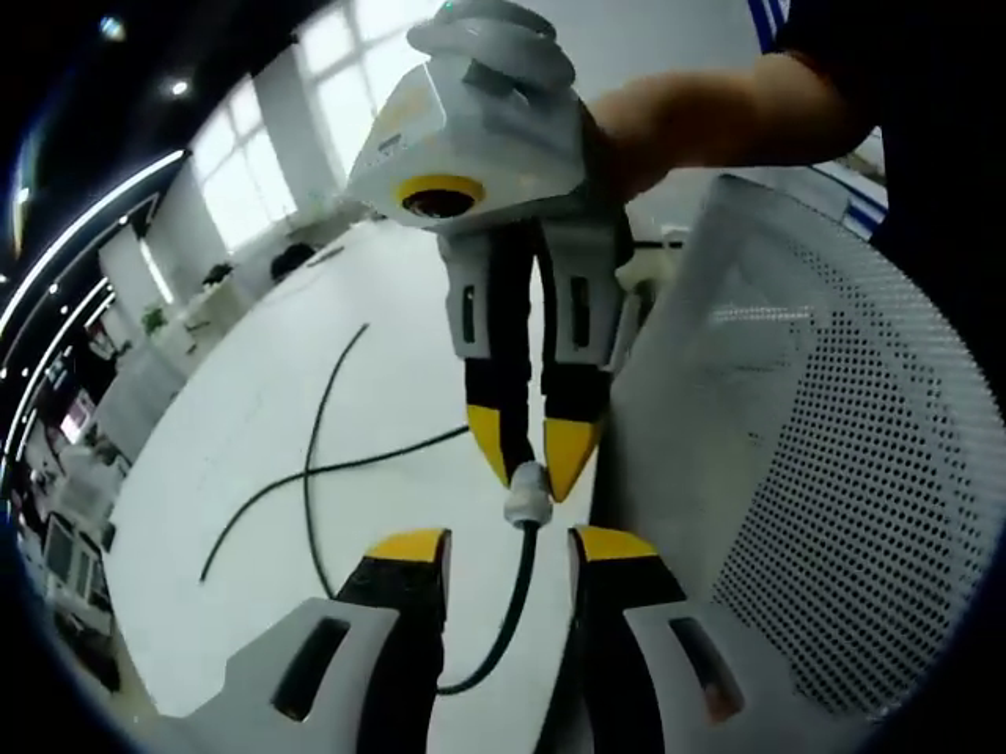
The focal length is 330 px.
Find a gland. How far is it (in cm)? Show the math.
Position in the image: (527, 495)
Edges: (508, 494), (550, 494)
Size in pixels = 550 - 508 = 42 px
Actual size ≈ 1.8 cm
Distance from the camera = focal length · actual size / size in pixels = 330 · 1.8 / 42 = 14.1 cm
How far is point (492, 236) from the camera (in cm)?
13.0
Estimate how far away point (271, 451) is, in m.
0.378
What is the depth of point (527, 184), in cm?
8.0
